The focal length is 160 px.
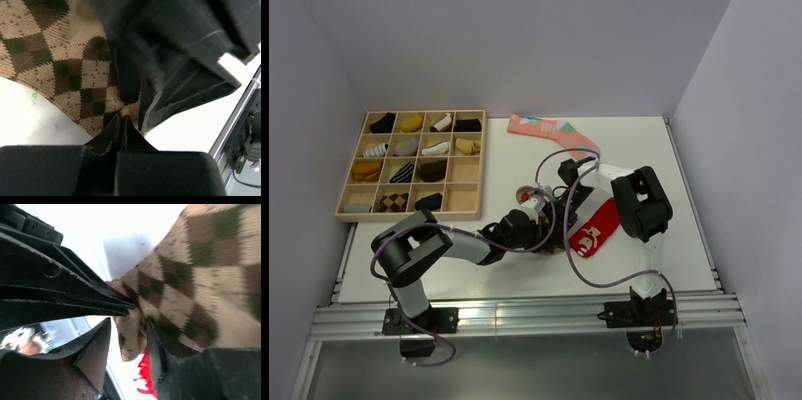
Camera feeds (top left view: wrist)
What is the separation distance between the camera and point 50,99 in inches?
4.75

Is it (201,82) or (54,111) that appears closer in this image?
(201,82)

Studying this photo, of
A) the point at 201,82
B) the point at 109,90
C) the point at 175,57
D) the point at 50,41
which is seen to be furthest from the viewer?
the point at 109,90

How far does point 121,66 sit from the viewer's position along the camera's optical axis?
0.392 feet

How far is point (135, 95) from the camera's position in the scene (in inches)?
6.05

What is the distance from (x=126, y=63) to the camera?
119 mm

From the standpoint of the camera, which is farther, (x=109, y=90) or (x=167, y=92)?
(x=109, y=90)

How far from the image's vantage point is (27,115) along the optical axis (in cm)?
11.9

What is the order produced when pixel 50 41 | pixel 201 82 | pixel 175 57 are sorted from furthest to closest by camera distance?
pixel 50 41 → pixel 201 82 → pixel 175 57

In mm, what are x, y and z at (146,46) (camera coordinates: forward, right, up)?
(63, 7, 21)

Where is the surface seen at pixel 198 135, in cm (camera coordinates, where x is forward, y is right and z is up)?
(24.5, 10.6, -5.7)

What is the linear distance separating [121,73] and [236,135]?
0.279m

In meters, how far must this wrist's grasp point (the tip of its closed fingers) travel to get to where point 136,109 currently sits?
0.015

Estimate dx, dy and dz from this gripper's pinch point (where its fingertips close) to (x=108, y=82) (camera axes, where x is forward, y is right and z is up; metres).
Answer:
(-0.002, -0.014, 0.033)

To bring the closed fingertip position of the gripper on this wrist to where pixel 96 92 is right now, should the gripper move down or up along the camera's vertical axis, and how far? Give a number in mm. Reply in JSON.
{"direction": "up", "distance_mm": 23}

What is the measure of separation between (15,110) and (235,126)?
1.150 ft

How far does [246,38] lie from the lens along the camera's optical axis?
71 mm

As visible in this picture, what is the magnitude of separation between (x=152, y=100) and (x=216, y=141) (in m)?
0.245

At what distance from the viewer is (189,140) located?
232 millimetres

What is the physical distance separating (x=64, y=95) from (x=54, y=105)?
0.014 meters

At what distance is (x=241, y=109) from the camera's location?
32.3cm

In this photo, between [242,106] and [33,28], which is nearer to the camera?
[33,28]

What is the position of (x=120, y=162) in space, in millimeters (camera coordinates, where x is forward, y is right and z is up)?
(33, -2, -13)

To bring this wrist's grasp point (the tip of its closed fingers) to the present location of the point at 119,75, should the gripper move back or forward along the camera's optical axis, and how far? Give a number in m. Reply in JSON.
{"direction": "back", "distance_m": 0.023}

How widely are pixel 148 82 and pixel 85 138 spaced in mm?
94

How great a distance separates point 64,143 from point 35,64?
2.66 inches

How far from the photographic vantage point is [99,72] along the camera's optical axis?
0.143 metres
